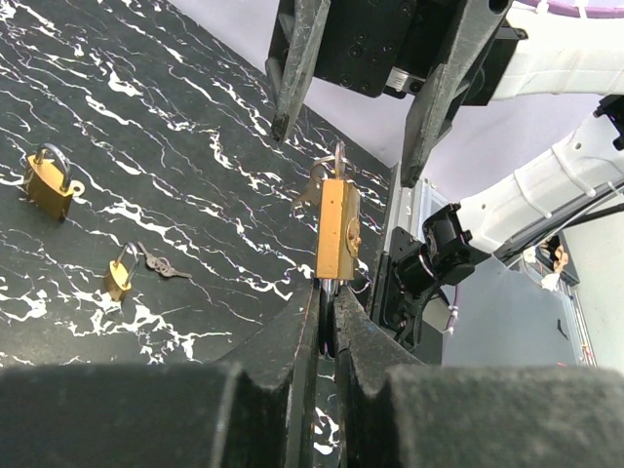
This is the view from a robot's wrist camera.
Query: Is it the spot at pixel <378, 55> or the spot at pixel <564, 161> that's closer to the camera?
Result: the spot at pixel <378, 55>
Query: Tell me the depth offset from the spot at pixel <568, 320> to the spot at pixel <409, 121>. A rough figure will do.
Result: -72 cm
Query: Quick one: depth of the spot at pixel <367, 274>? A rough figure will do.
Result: 61 cm
